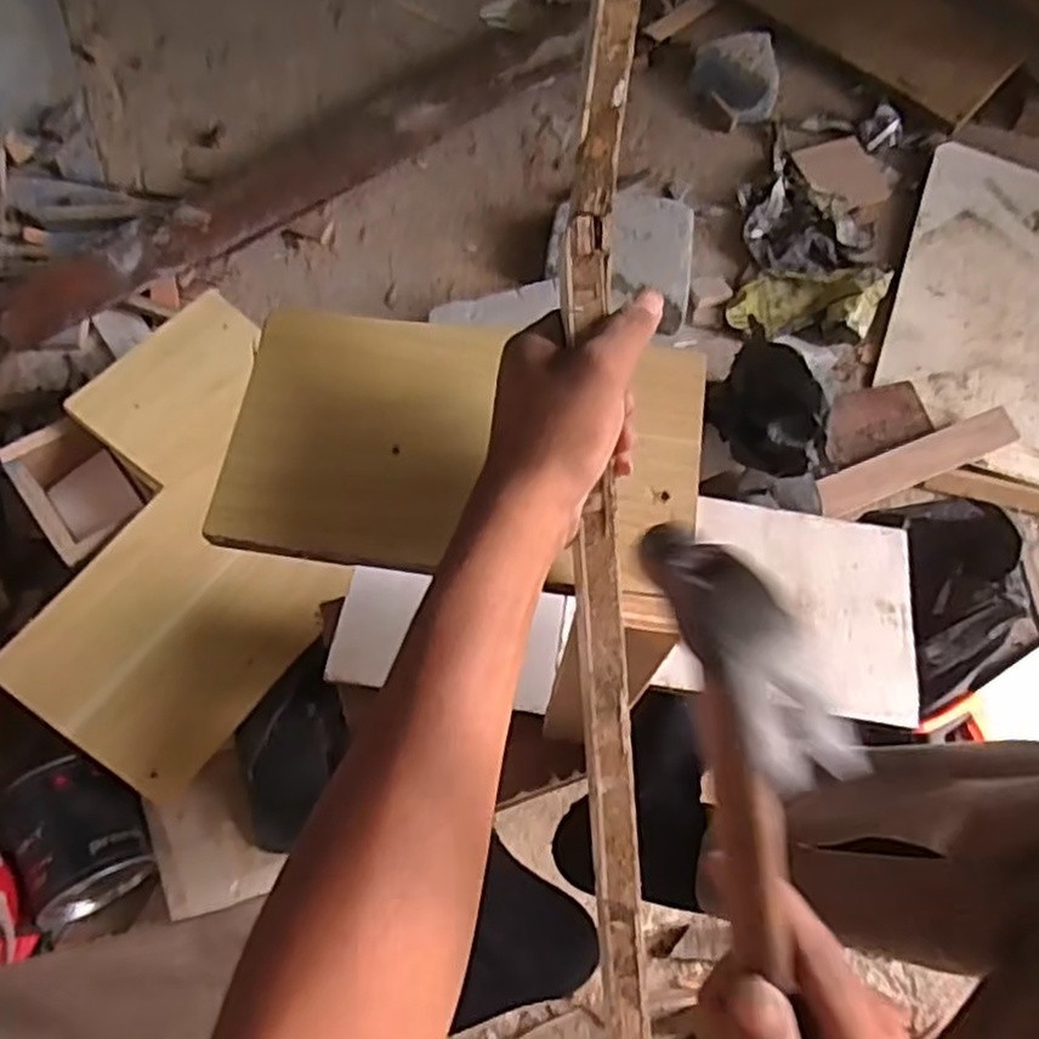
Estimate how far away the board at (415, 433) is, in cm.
44.3
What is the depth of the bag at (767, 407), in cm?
99.8
